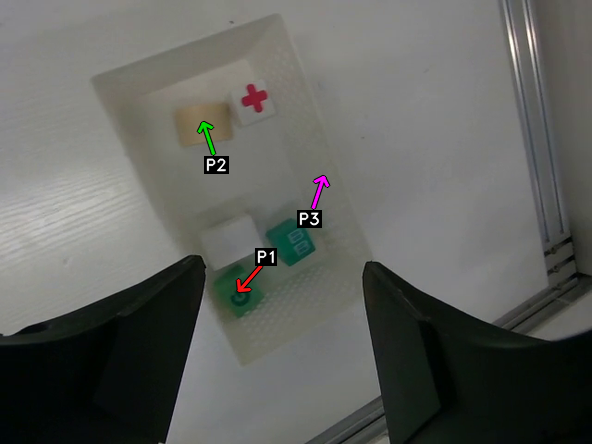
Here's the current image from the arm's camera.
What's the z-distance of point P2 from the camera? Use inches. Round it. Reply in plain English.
Relative to the camera, point P2 sits at a depth of 11 inches.
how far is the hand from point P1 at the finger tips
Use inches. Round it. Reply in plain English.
The separation between the fingertips and point P1 measures 7 inches.
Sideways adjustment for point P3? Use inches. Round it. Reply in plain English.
For the fingers to line up with point P3, the hand should shift 1 inch to the right.
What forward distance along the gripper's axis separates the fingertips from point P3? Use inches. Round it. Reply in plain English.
The axial distance from the jaws to point P3 is 5 inches.
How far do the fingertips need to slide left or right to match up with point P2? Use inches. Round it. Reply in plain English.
Measured left/right from the fingertips, point P2 sits 3 inches to the left.
